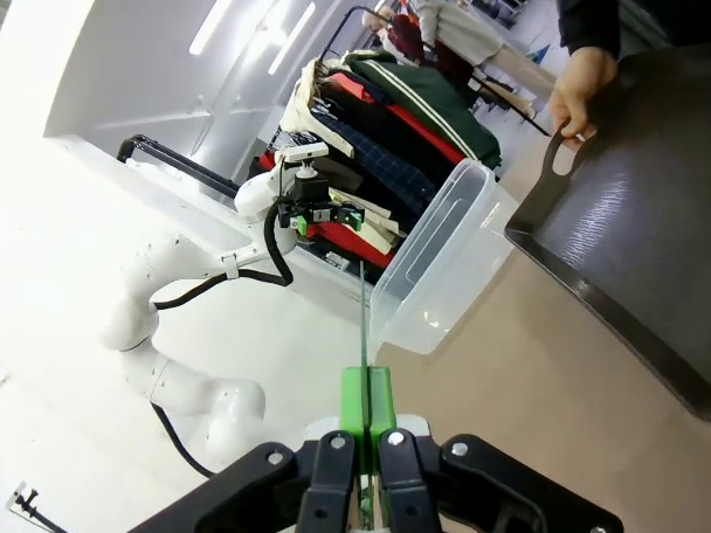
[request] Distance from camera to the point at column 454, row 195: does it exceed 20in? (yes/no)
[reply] Yes
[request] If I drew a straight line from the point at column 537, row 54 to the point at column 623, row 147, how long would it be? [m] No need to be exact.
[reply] Approx. 4.13m
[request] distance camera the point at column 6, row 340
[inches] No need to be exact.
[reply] Approx. 84in
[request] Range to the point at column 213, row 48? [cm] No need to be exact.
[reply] Approx. 304cm
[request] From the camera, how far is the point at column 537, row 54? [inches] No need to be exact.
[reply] Approx. 143in
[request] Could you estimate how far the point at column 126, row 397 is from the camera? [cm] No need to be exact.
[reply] Approx. 218cm
